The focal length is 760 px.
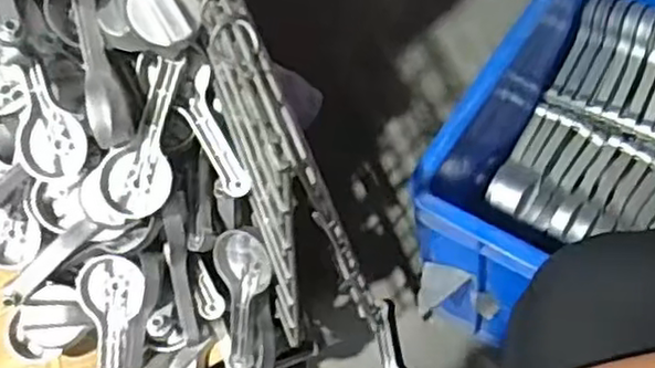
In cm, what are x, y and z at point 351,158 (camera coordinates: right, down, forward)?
(3.1, -3.1, 94.1)

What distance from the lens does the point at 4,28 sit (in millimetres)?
573

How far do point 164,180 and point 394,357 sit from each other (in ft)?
1.128

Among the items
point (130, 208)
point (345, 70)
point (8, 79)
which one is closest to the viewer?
point (130, 208)

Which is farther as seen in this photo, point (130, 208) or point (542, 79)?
point (542, 79)

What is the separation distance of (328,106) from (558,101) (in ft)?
1.002

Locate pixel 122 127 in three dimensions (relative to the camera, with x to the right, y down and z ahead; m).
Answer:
(-0.152, -0.042, 0.588)

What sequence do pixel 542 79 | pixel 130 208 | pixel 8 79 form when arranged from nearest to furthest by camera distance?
1. pixel 130 208
2. pixel 8 79
3. pixel 542 79

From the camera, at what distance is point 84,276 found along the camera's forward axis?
662 mm

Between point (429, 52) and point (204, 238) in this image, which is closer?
point (204, 238)

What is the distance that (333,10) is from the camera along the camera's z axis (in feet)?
3.319

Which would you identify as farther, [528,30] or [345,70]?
[345,70]

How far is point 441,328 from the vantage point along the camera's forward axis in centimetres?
82.5

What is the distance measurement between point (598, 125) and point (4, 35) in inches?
21.18

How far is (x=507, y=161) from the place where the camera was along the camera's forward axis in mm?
771

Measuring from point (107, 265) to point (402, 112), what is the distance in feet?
1.433

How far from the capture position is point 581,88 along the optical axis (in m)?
0.769

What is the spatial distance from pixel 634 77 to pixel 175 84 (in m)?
0.447

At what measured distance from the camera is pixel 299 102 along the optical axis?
895mm

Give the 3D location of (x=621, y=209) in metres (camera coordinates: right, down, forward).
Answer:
(0.288, 0.025, 0.720)

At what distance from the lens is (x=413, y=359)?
2.713ft

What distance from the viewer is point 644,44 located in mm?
742

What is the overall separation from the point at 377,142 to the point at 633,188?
33.4 centimetres
